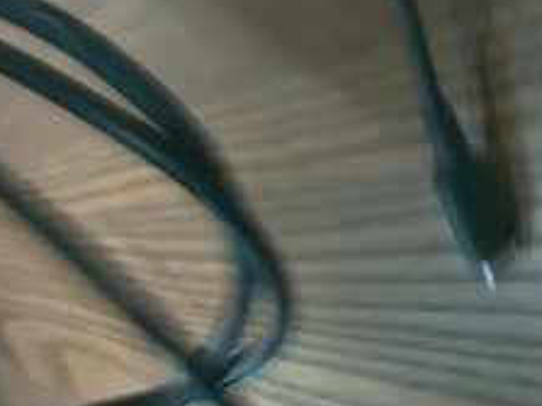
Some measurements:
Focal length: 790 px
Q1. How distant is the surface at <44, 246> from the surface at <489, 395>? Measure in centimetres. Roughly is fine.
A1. Around 30cm.

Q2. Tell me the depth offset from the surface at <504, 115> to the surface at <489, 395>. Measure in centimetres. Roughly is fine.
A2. Around 5cm.

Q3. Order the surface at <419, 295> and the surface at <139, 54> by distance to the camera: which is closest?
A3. The surface at <419, 295>.

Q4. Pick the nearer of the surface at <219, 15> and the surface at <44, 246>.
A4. The surface at <219, 15>.

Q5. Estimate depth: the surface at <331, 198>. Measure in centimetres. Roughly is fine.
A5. Around 21cm.

